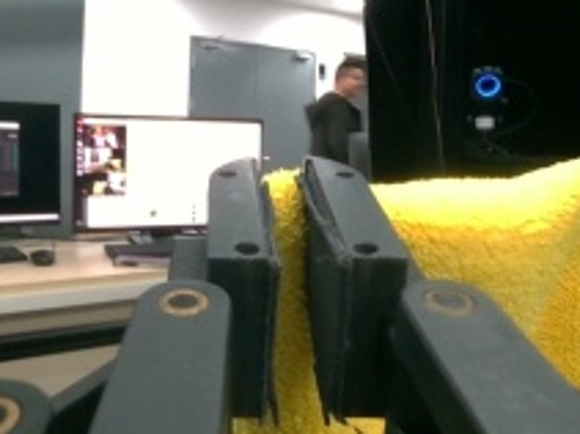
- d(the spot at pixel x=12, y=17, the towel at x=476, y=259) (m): 2.0
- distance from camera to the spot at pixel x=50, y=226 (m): 1.8
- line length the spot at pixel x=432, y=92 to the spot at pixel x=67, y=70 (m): 1.2
